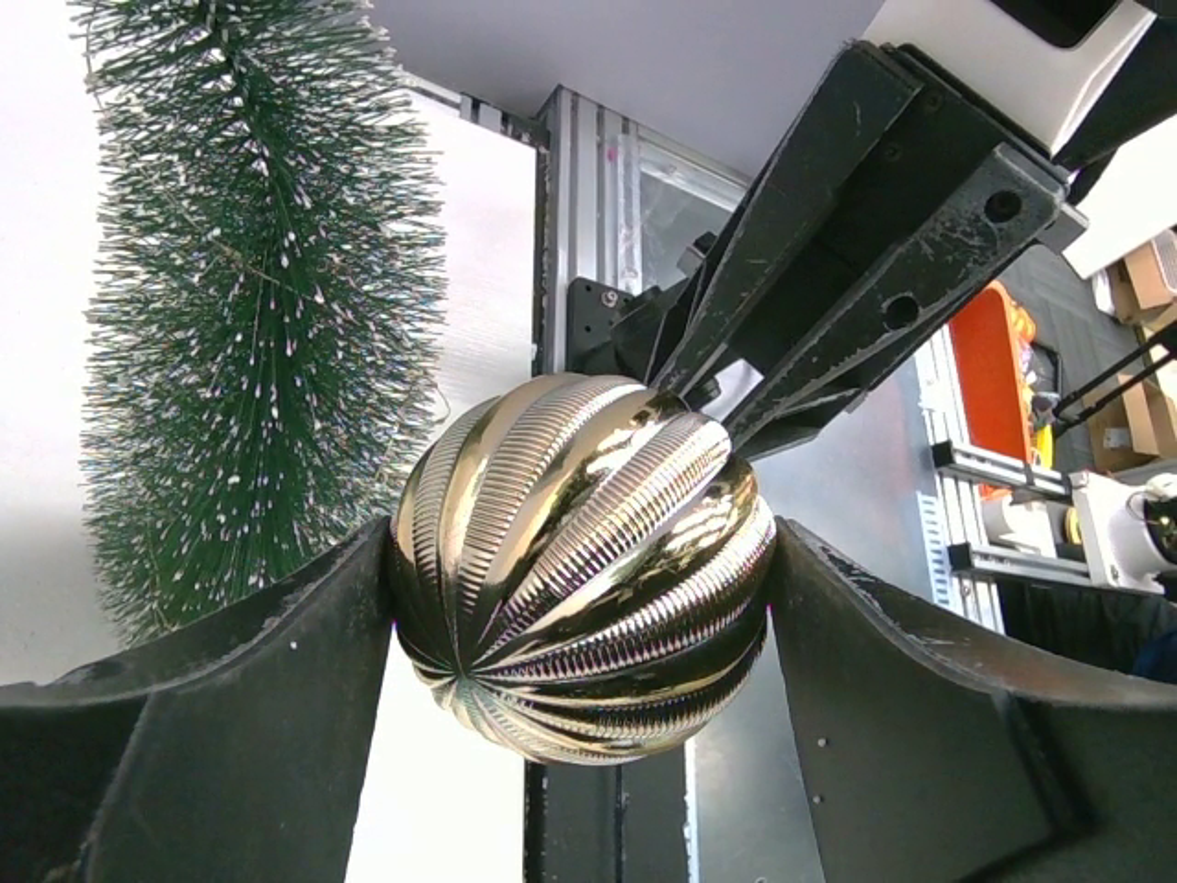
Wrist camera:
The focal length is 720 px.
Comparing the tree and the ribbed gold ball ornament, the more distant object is the tree.
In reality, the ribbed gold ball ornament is 2.6 inches wide.
